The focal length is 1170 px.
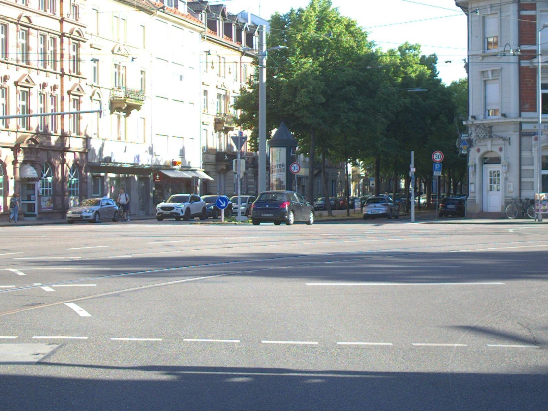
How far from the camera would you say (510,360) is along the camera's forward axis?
10.1 metres

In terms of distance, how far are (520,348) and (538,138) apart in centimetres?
4809

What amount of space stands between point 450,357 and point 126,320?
3821 mm

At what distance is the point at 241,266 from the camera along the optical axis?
2023cm

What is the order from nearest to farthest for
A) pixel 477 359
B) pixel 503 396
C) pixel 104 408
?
1. pixel 104 408
2. pixel 503 396
3. pixel 477 359

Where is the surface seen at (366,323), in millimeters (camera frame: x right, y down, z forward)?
(988, 1250, 12494)

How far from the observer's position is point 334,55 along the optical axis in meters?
70.7

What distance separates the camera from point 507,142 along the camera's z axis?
2297 inches

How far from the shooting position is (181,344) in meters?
10.7

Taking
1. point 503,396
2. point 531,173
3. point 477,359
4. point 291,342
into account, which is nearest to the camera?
point 503,396

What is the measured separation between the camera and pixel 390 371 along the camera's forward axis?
960cm

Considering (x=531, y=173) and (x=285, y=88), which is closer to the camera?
(x=531, y=173)

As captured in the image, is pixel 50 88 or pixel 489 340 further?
pixel 50 88

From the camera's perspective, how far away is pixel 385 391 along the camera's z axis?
8529 millimetres

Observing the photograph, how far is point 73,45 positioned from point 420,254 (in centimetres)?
5324

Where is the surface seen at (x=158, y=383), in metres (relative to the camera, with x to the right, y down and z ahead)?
(-0.86, 1.32, 8.73)

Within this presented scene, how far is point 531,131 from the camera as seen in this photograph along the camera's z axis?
5762 cm

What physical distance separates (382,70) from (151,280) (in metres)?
52.9

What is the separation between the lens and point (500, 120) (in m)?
58.5

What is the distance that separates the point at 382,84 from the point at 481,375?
198 feet

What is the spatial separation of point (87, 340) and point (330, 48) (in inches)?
2395

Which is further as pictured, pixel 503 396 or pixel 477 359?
pixel 477 359

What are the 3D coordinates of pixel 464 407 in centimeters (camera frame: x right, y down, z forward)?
(130, 137, 803)
